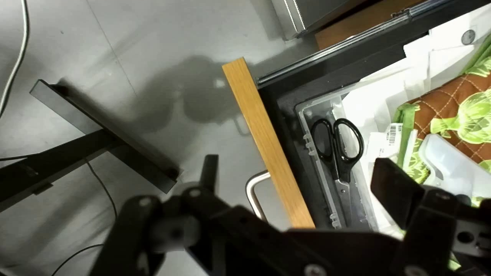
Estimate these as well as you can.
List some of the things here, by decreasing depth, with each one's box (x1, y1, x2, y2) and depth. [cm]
- black metal table leg: [30, 80, 180, 193]; 104.7 cm
- black metal table leg: [0, 130, 119, 212]; 62.3 cm
- clear plastic tray: [295, 84, 378, 231]; 32.1 cm
- black handled scissors: [311, 118, 364, 228]; 31.8 cm
- white paper: [367, 123, 402, 163]; 28.9 cm
- brown quilted fabric: [408, 74, 491, 164]; 27.1 cm
- white plastic container: [419, 134, 491, 198]; 26.1 cm
- open wooden drawer: [223, 0, 491, 228]; 25.9 cm

